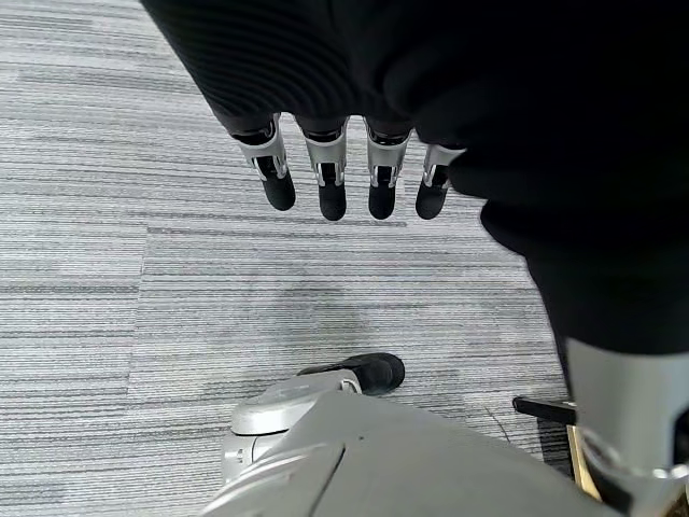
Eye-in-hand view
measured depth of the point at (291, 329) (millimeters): 555
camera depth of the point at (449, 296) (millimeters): 606
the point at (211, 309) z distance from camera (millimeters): 547
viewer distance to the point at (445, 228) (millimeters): 637
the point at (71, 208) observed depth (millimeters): 549
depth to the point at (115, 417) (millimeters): 502
